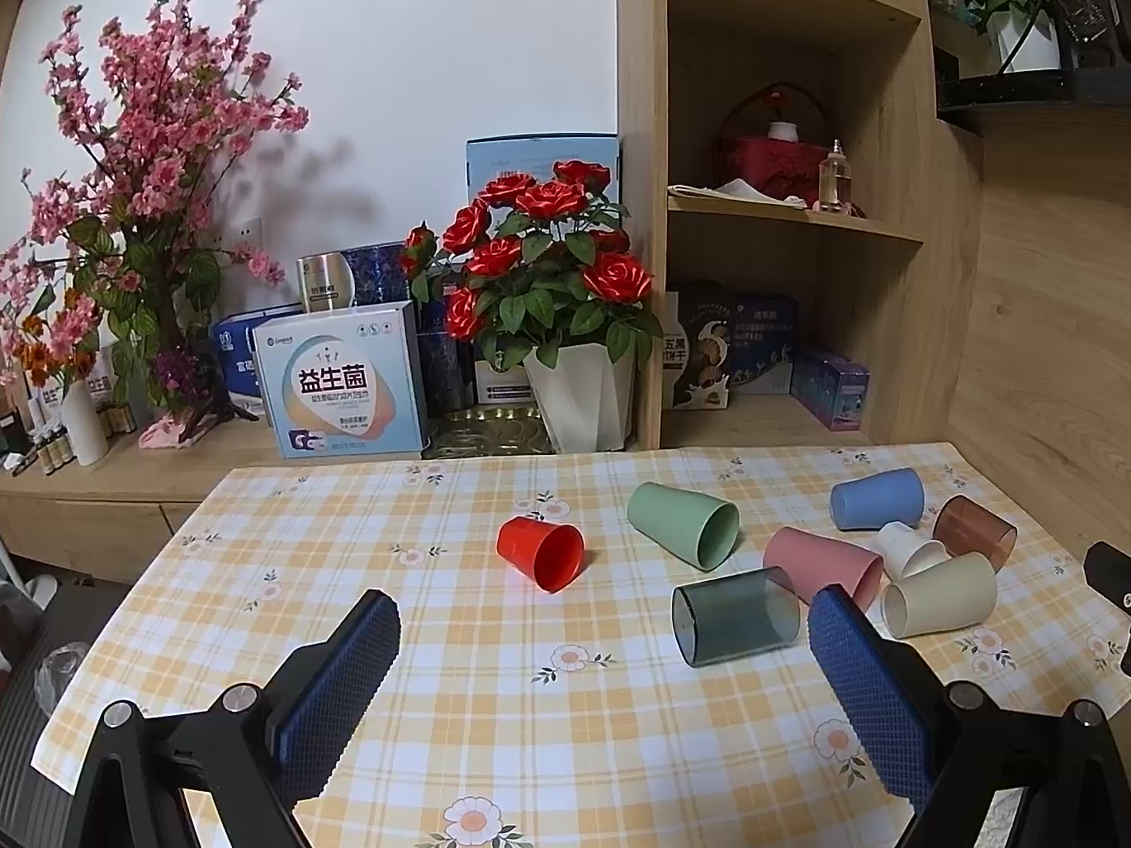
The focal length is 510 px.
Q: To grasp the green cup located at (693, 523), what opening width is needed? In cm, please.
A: 6.5
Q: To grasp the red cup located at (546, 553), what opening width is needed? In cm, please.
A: 6.0
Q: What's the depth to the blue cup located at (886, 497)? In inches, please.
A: 20.5
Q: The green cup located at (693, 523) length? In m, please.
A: 0.120
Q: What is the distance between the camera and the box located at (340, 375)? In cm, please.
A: 72.5
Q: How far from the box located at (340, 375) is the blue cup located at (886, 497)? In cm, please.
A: 78.8
